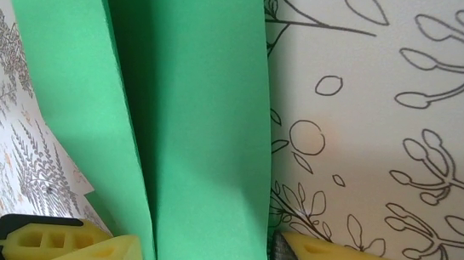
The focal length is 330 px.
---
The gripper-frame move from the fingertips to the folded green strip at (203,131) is 0.2cm to the left, 3.0cm up and 1.3cm forward.
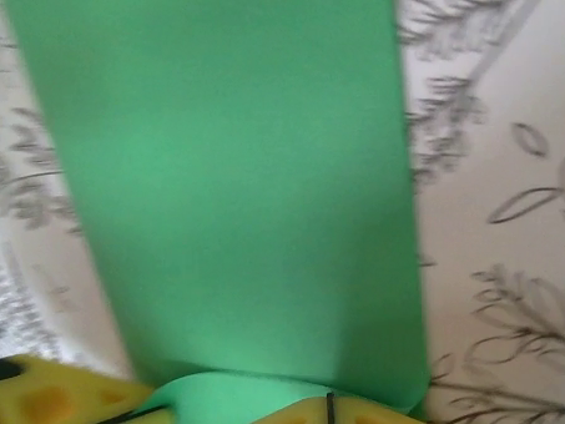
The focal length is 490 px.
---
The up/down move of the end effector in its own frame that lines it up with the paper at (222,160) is 4.6cm up.
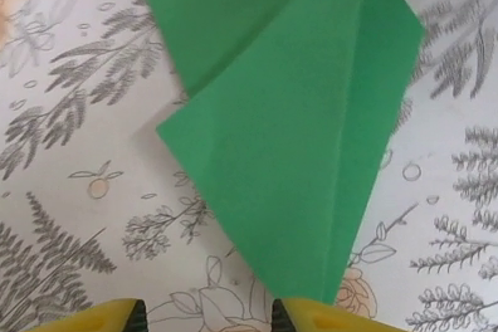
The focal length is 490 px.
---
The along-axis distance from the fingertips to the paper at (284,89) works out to 7.6cm.
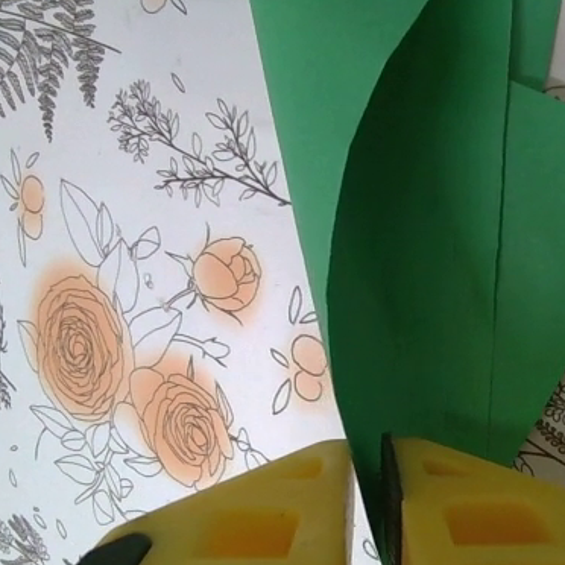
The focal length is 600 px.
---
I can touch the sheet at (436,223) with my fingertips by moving 1.1cm to the right, 3.3cm up and 2.0cm forward.
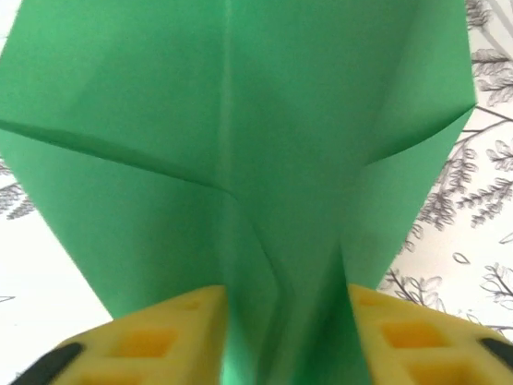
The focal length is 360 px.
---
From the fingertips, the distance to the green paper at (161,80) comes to 6.1cm.
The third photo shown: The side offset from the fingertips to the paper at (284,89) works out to 2.4cm to the right.
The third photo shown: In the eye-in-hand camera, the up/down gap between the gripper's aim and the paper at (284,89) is 1.9cm up.
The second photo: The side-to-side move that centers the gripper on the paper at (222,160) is 2.0cm to the left.
